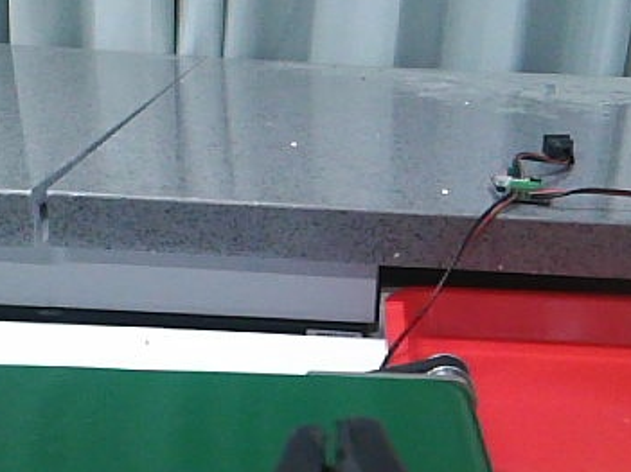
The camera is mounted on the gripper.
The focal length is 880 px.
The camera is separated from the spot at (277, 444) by 35.8 cm.
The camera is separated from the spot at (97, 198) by 57.1 cm.
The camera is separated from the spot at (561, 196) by 59.8 cm.
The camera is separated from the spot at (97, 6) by 122.0 cm.
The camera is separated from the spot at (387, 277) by 59.8 cm.
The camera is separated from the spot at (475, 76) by 112.5 cm.
